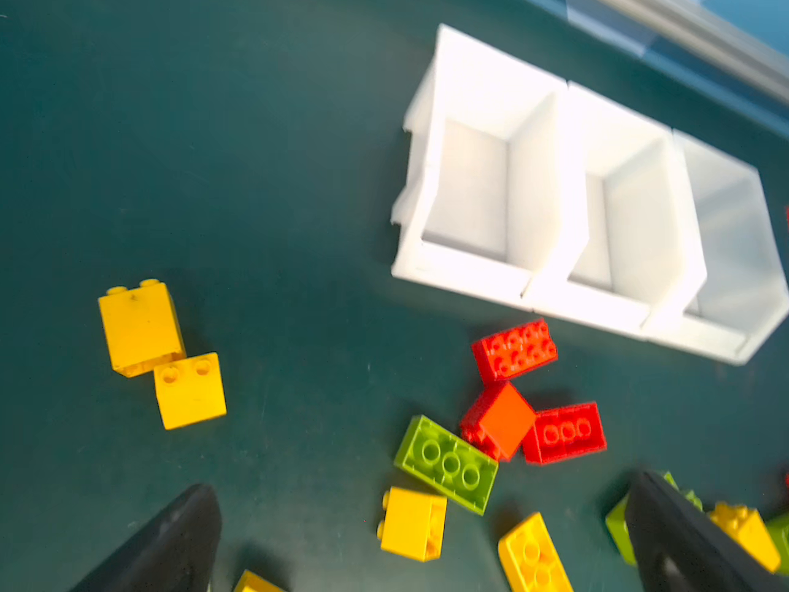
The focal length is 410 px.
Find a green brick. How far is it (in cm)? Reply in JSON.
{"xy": [435, 455], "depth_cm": 27.4}
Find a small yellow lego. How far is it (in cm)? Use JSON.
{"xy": [410, 529], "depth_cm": 24.8}
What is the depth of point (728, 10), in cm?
50.1
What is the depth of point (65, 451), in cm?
22.0
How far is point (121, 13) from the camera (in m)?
0.31
